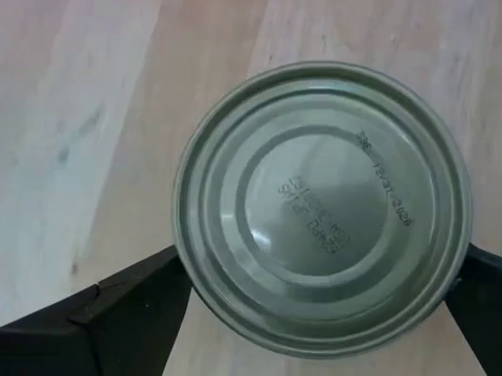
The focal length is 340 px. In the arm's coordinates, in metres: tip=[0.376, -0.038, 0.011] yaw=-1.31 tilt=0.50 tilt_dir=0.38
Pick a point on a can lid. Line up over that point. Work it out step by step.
Can lid: pixel (321, 209)
Spot straight below the gripper: (312, 250)
Offset right in the image ≈ 0.002 m
Offset up in the image ≈ 0.011 m
Image right, in the arm's axes = (cos(yaw), sin(yaw)) = (cos(-1.31), sin(-1.31)) = (0.258, -0.966)
Image up, in the arm's axes = (-sin(yaw), cos(yaw)) = (0.966, 0.258)
Move = offset right × image right + offset up × image up = 0.002 × (0.258, -0.966) + 0.011 × (0.966, 0.258) = (0.011, 0.001) m
New position = tip + move = (0.376, -0.038) + (0.011, 0.001) = (0.387, -0.037) m
Length of the move = √(0.011² + 0.001²) = 0.011 m
Lined up already (within 0.02 m)? 0.011 < 0.02, so yes
